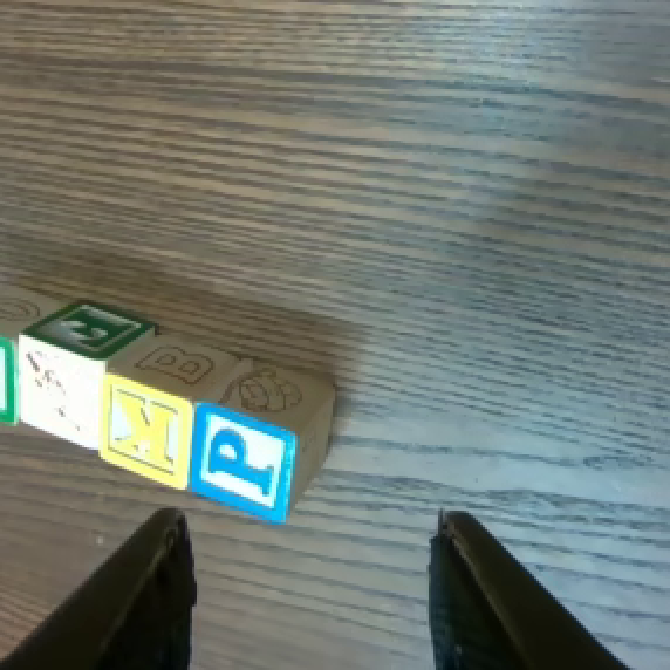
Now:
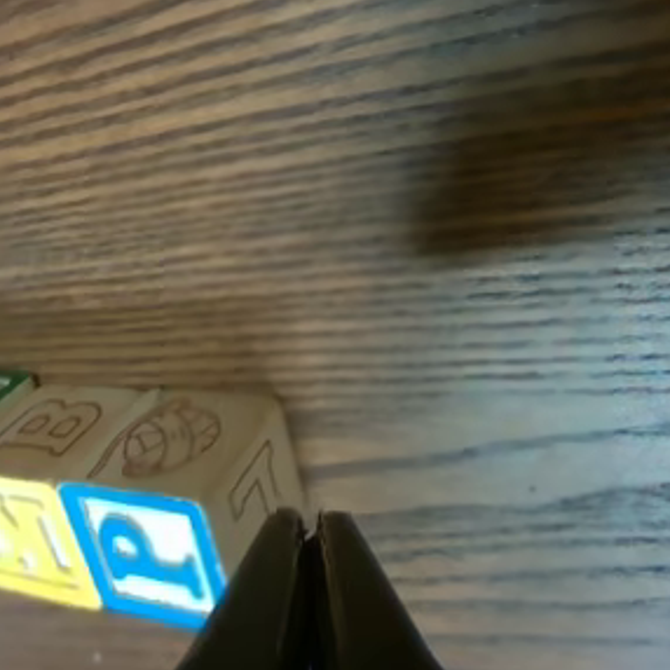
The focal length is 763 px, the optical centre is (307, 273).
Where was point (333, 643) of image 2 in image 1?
on the gripper
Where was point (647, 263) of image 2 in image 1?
[582, 369]
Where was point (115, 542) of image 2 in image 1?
[221, 448]
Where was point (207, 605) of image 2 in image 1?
[270, 499]
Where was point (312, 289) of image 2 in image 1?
[386, 327]
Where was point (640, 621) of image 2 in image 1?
hidden
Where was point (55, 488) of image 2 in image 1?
[192, 404]
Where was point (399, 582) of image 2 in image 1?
[367, 523]
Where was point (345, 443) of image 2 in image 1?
[368, 425]
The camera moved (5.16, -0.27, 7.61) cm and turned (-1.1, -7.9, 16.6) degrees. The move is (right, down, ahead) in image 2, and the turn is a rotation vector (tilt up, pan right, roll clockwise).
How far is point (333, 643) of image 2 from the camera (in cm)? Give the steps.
Match in image 1: it moves with the camera, so can't triangulate
Estimated depth ≈ 6.3 cm
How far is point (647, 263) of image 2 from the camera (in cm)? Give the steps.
Match in image 1: (582, 369)
Lens distortion: small
Without the rotation = (582, 369) rotated by (1.1, 7.9, -16.6) degrees = (721, 257)
Parallax in x = 721 - 647 = 74 px
Pixels from centre = 721 - 307 = 414 px
Depth = (focal length * move right - pixels from centre * move ahead) / parallax = (763 * 5.16 - 414 * 7.61) / 74 = (3937.08 - 3150.54) / 74 = 786.54 / 74 = 10.6 cm
